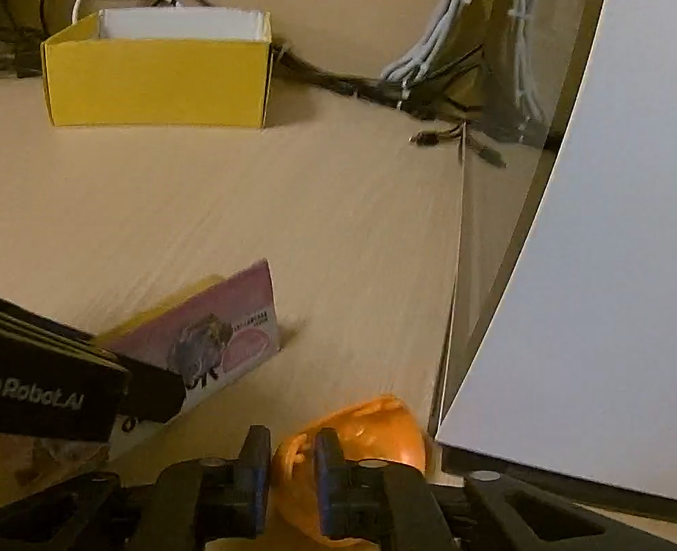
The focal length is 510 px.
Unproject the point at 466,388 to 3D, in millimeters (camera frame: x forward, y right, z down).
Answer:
(177, 46, 39)

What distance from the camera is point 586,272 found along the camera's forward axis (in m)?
0.143

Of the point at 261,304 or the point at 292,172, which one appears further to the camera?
the point at 292,172

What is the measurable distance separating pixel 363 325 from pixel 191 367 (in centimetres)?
10.0

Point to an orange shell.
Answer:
(354,438)

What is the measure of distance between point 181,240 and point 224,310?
0.118 m

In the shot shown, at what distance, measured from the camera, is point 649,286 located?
140 millimetres

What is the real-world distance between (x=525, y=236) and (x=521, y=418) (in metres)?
0.074

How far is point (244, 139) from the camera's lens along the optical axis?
0.431 metres

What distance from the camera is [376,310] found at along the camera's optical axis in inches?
10.85

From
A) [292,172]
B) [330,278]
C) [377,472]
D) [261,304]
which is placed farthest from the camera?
[292,172]

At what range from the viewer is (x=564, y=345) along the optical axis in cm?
15.8

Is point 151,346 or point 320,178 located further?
point 320,178

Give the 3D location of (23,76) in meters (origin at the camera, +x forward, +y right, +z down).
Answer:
(0.567, -0.417, -0.282)

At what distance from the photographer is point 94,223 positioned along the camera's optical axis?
30.5 centimetres

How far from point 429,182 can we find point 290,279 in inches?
7.09

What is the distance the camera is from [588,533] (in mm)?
67

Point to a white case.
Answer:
(664,238)

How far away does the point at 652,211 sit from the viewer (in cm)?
12.8
